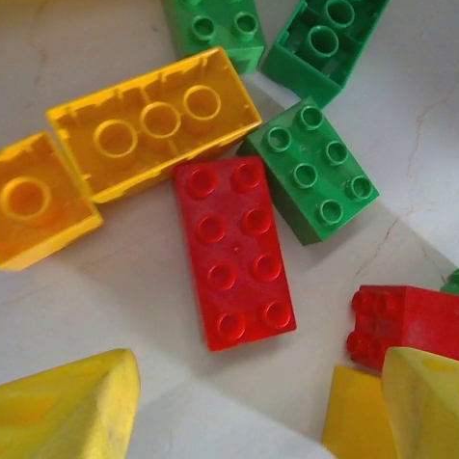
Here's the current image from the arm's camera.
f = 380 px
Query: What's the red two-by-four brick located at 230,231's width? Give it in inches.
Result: In reality, the red two-by-four brick located at 230,231 is 1.2 in wide.
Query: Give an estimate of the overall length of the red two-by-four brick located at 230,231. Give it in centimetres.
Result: At full length, the red two-by-four brick located at 230,231 measures close to 6.1 cm.
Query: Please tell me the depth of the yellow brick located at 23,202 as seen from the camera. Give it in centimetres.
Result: Relative to the camera, the yellow brick located at 23,202 sits at a depth of 11.4 cm.
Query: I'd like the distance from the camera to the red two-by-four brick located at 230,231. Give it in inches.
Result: Seen from the camera, the red two-by-four brick located at 230,231 lies at a depth of 5.0 in.
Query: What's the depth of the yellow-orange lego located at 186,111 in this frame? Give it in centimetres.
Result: From where the picture was taken, the yellow-orange lego located at 186,111 is about 12.9 cm away.
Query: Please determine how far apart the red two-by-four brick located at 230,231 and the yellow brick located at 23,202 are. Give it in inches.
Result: Going straight from the red two-by-four brick located at 230,231 to the yellow brick located at 23,202 covers 2.5 in.
